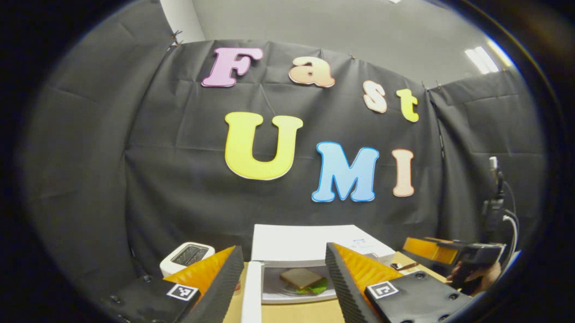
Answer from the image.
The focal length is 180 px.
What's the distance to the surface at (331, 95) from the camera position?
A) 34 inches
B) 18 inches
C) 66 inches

A

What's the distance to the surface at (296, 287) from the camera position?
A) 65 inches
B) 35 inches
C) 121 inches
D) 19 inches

D

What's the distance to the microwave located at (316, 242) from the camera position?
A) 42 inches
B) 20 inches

B

